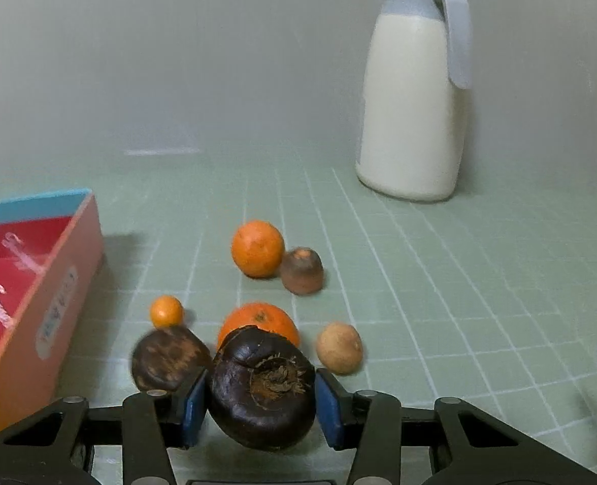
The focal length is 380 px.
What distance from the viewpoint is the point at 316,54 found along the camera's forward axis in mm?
467

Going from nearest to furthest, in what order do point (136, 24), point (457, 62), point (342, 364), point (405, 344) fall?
point (342, 364) → point (405, 344) → point (457, 62) → point (136, 24)

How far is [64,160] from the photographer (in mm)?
500

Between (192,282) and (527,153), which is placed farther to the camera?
(527,153)

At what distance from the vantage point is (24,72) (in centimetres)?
42.6

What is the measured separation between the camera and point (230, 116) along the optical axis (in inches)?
19.63

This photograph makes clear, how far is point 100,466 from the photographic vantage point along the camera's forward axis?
135 mm

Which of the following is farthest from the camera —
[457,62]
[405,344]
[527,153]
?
[527,153]

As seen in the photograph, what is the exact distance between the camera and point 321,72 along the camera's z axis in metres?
0.479

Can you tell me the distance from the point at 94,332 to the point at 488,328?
27.2 centimetres

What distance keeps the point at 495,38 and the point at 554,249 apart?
0.324m

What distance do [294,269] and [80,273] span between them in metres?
0.153

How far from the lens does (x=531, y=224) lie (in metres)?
0.414

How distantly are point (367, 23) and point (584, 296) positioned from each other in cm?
41.6

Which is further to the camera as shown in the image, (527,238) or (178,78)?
(178,78)

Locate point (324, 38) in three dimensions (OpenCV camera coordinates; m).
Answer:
(0.039, -0.274, 0.457)

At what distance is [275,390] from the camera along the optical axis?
12.2 centimetres

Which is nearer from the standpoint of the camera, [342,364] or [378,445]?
[378,445]

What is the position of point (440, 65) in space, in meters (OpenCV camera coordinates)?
(0.151, -0.188, 0.348)

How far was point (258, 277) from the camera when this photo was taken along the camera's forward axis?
11.12 inches

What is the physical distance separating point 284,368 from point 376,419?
0.049m

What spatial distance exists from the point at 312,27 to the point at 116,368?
18.08 inches

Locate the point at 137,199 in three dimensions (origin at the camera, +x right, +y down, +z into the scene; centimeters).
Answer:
(-18.0, -5.2, 40.1)
